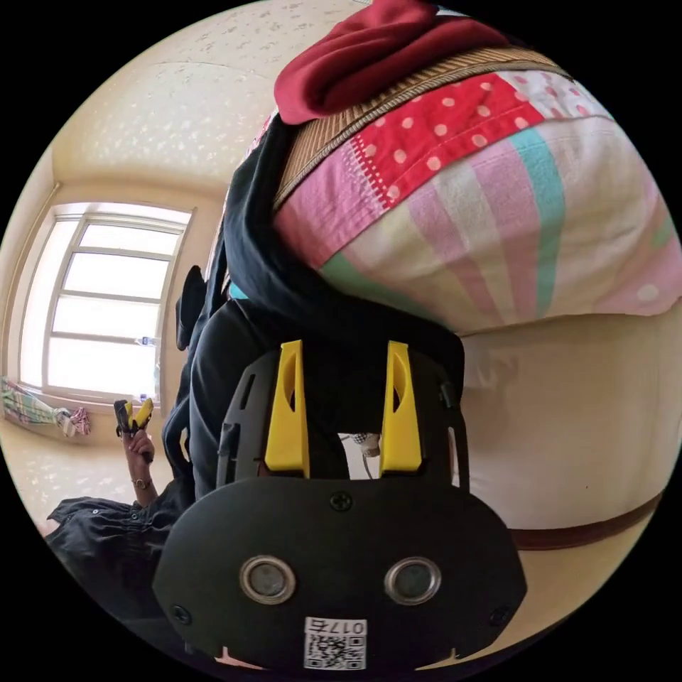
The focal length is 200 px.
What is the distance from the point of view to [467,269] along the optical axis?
0.131m

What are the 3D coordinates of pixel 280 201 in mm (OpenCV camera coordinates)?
(-55, -133, 147)

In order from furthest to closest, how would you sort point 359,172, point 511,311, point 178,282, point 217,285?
point 178,282 → point 217,285 → point 511,311 → point 359,172

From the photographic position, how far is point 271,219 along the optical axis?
0.534ft

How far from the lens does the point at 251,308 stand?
22.6cm

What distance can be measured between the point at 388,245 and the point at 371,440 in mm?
568

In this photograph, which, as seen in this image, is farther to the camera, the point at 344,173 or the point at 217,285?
the point at 217,285

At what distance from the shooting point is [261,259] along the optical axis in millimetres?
158

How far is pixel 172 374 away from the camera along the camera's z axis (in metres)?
1.202

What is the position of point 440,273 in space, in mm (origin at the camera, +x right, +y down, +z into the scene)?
(79, -60, 141)

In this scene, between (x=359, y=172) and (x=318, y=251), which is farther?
(x=318, y=251)

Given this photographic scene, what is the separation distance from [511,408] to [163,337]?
2054 mm

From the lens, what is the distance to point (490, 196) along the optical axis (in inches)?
2.71

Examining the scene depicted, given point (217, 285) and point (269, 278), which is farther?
point (217, 285)

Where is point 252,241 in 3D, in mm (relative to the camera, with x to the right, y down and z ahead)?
(-80, -95, 153)

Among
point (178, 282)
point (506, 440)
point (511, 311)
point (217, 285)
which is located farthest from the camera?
point (178, 282)

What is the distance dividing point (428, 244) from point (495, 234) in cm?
4.6

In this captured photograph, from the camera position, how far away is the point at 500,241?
93 mm

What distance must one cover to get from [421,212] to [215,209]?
7.297ft

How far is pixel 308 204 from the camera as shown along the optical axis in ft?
0.430

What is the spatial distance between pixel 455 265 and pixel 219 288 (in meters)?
0.374

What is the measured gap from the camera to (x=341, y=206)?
4.63 inches

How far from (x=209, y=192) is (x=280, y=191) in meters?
2.238
